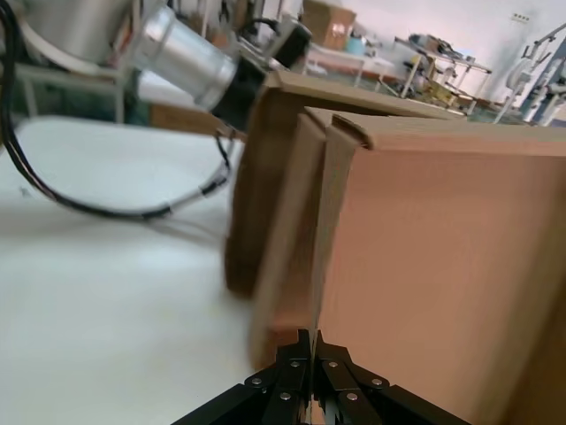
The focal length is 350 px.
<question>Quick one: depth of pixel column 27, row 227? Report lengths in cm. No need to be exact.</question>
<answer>37 cm</answer>
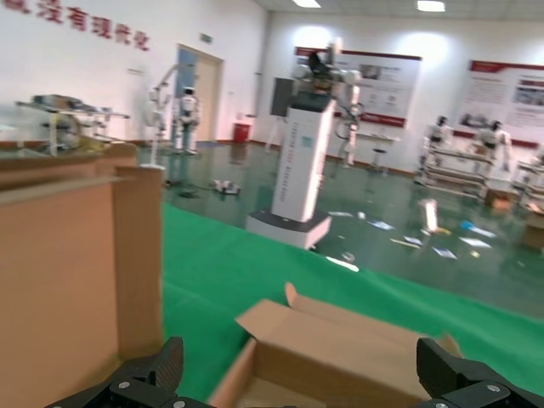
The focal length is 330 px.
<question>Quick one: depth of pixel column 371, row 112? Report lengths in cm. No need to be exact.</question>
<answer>658 cm</answer>
